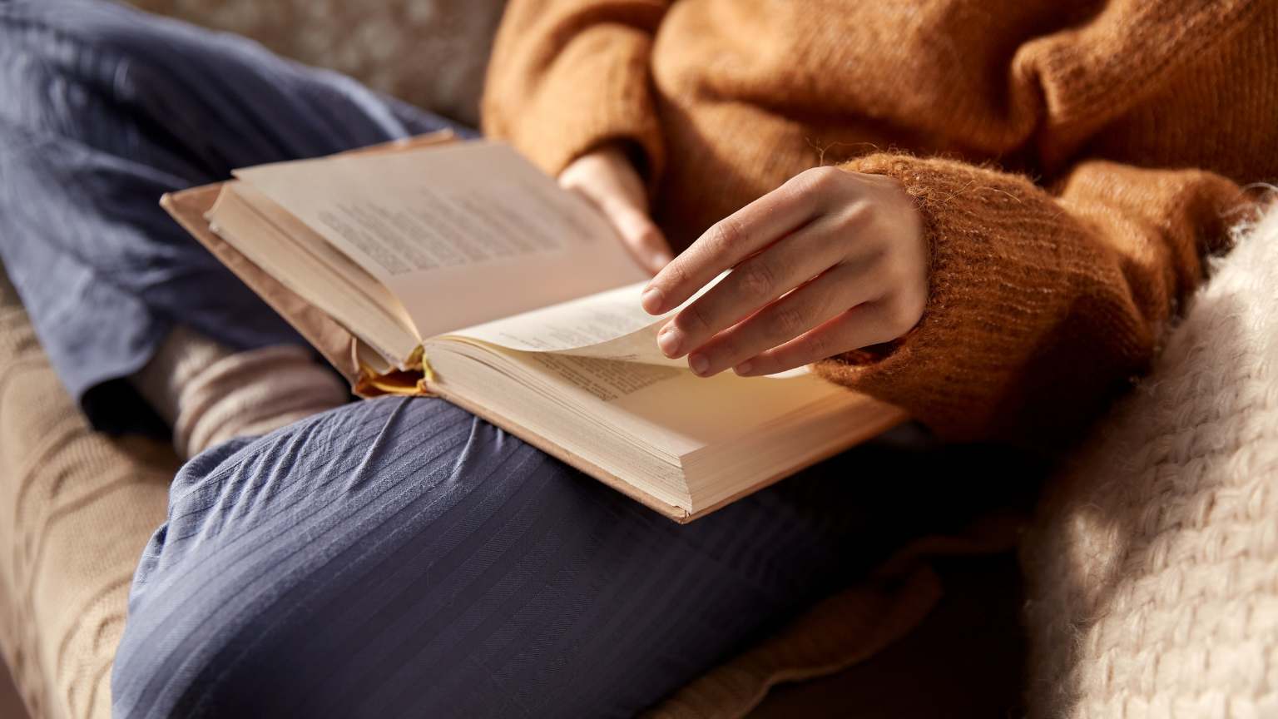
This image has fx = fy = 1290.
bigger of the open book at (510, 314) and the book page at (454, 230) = the open book
